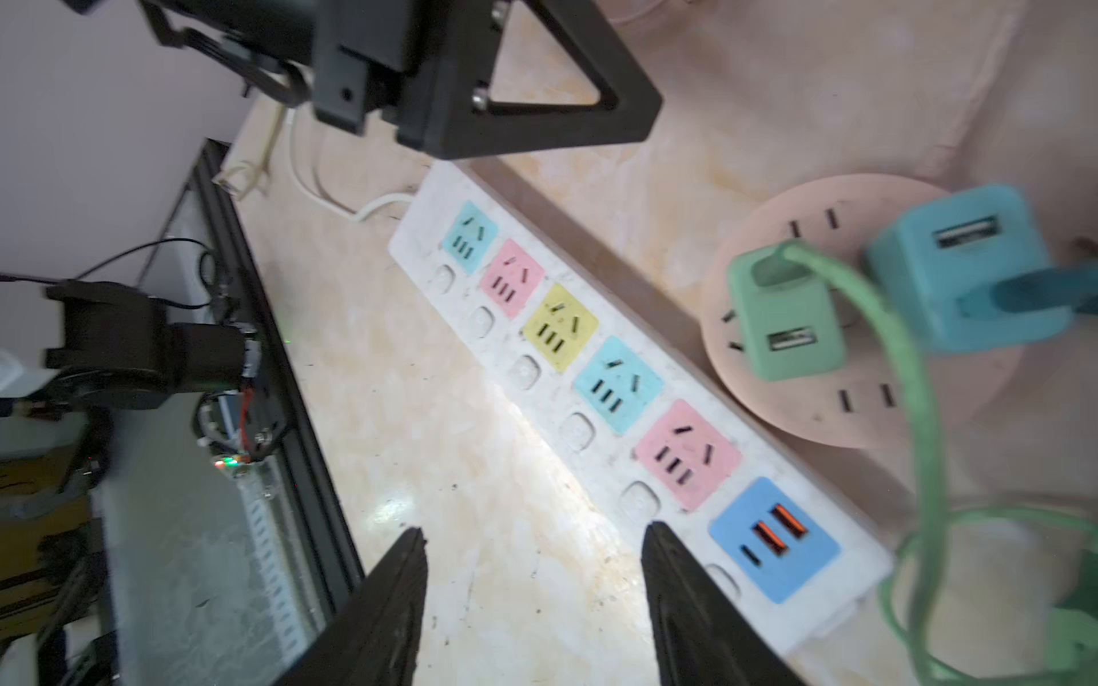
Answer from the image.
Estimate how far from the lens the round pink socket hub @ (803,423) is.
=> 15 cm
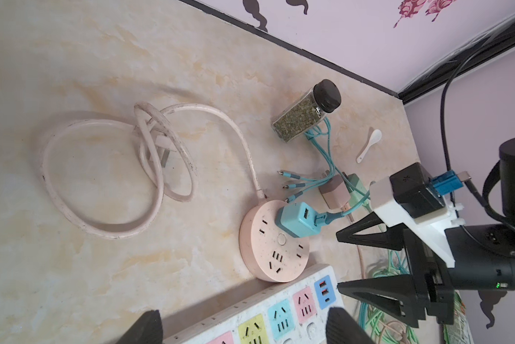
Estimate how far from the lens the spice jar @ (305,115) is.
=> 36 cm
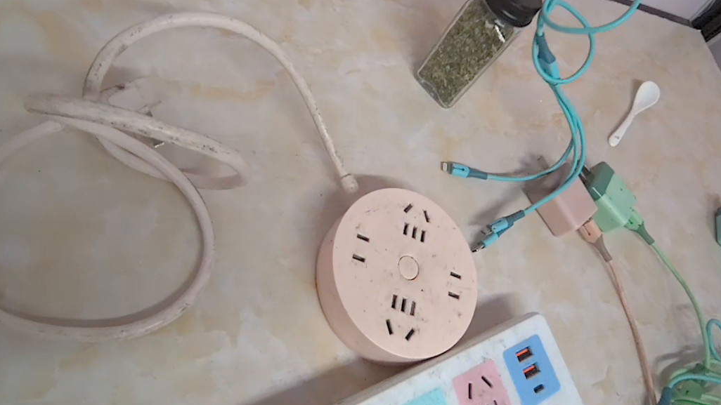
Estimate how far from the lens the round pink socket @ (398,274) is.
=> 28 cm
